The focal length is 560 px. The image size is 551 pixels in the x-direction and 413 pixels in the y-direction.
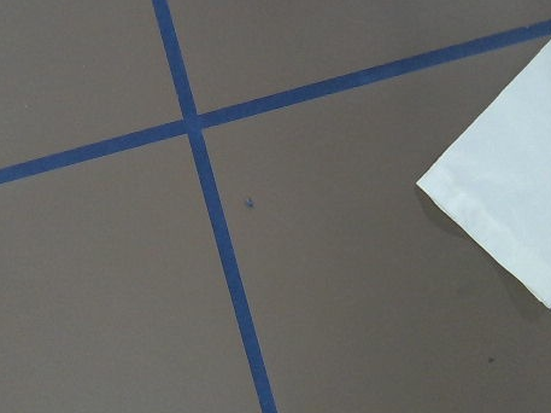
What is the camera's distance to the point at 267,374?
375 millimetres

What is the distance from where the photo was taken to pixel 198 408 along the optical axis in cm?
37.3

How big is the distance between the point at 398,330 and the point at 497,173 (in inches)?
4.86

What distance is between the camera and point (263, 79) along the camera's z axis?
1.246 feet

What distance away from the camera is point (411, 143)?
0.382 meters

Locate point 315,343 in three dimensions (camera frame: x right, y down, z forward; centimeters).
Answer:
(2.7, 9.2, 37.7)

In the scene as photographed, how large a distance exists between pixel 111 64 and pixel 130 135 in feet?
0.165

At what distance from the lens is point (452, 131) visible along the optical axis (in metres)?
0.383

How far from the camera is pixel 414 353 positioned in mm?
378

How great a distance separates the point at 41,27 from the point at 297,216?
0.710 feet

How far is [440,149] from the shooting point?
1.254 feet

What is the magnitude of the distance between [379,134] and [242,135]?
0.091 m

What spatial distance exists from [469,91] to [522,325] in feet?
0.525

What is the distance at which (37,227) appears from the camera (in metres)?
0.372

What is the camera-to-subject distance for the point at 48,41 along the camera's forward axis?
0.376 m

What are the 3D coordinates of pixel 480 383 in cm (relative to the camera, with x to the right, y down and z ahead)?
(13.6, 11.8, 37.9)

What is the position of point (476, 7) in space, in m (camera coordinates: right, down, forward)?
(0.135, -0.133, 0.385)

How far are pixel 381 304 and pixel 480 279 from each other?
0.068m
